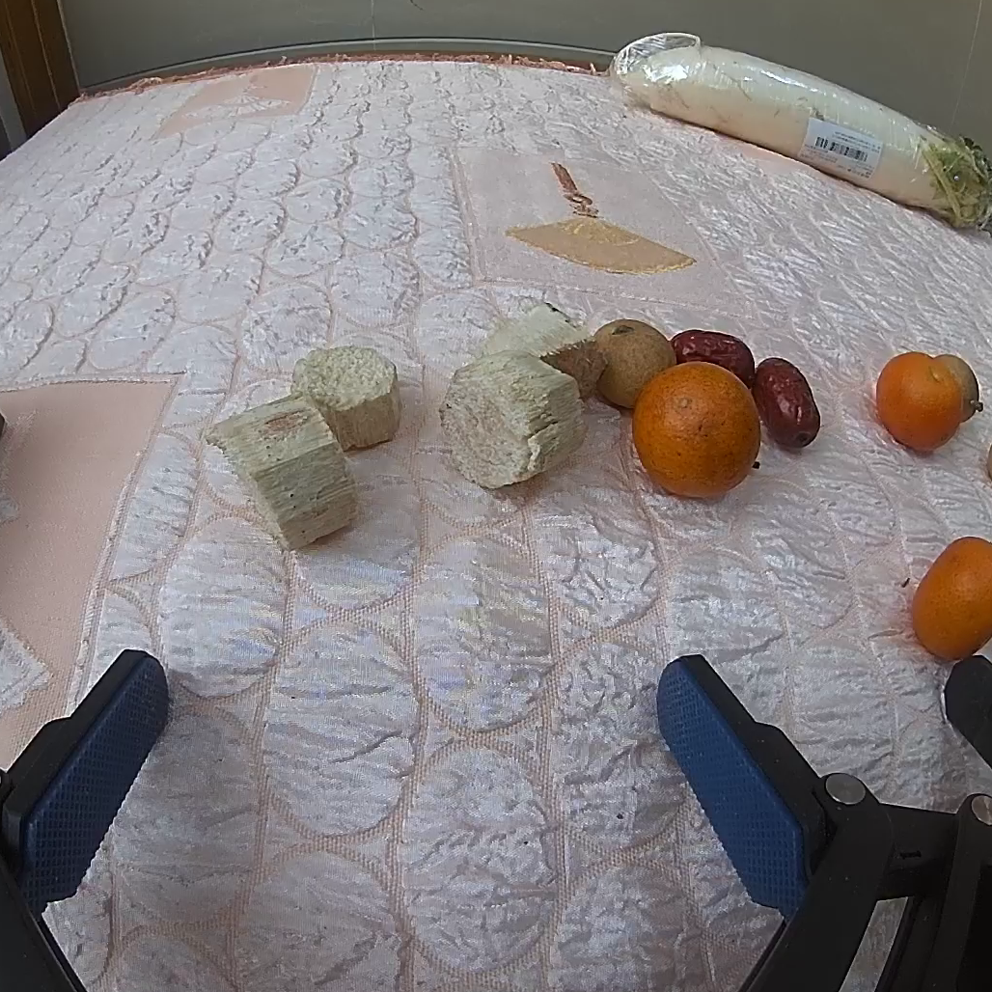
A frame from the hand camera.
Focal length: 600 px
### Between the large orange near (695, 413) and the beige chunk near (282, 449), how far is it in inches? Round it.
~4 in

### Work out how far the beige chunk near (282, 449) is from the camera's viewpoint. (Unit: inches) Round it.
~4 in

